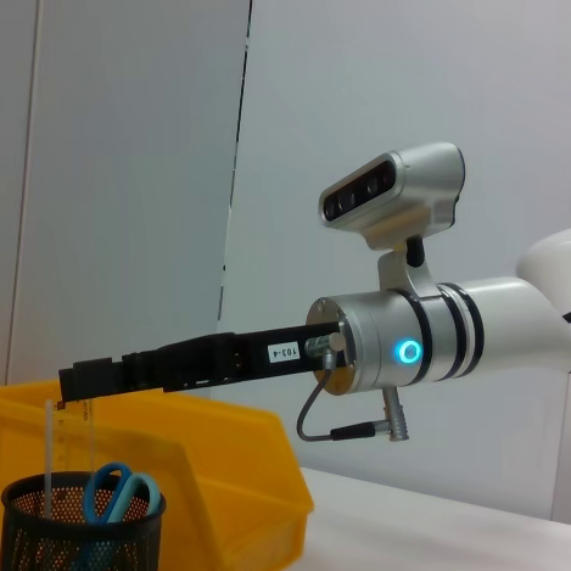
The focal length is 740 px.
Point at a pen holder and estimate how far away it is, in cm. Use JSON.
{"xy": [61, 548], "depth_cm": 34.0}
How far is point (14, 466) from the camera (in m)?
0.51
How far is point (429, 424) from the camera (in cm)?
83.6
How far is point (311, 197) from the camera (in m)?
0.89
